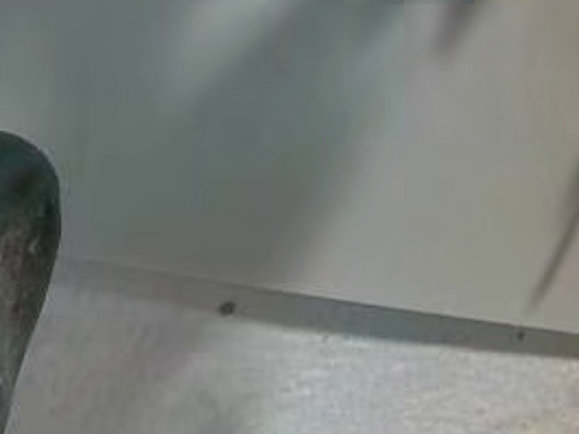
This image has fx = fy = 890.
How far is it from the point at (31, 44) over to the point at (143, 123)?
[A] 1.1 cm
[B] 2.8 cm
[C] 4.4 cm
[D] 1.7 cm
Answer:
[B]
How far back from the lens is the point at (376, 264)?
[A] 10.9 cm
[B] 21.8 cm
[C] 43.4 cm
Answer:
[B]
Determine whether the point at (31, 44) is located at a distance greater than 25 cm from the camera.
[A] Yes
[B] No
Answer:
[B]
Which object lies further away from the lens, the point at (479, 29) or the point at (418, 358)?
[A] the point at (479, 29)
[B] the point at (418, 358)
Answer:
[B]
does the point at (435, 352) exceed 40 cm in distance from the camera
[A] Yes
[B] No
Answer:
[B]
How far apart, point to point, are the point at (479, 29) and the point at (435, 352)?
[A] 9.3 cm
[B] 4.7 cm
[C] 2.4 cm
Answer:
[A]
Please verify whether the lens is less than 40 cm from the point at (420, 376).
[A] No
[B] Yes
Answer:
[B]
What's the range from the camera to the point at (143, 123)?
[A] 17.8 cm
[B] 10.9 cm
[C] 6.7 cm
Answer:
[A]
